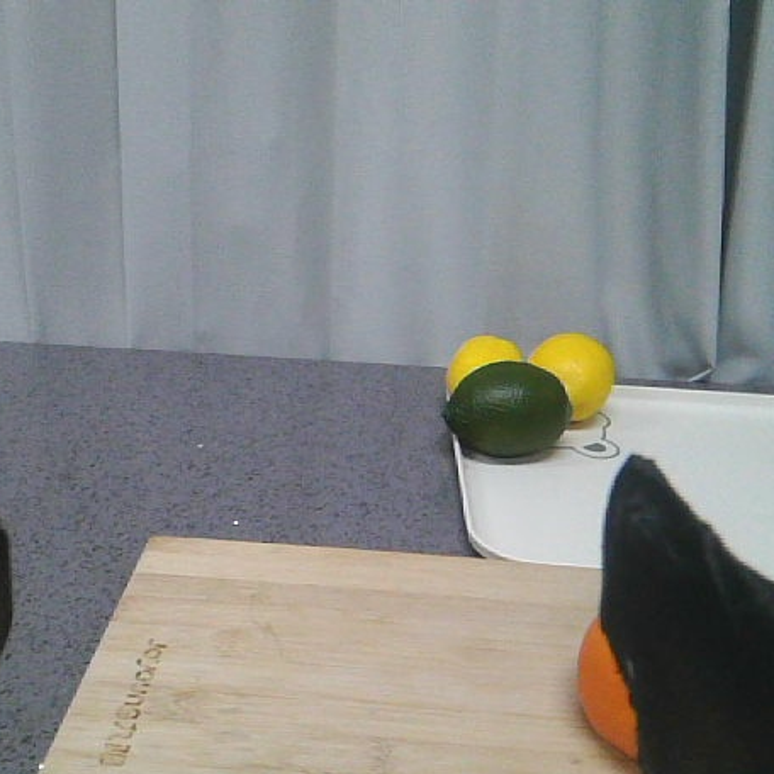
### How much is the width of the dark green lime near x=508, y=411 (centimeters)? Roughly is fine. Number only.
8

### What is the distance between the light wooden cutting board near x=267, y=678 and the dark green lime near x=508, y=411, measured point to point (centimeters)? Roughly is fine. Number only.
27

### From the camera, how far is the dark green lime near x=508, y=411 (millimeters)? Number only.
561

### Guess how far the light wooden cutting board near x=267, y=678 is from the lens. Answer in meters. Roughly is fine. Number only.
0.36

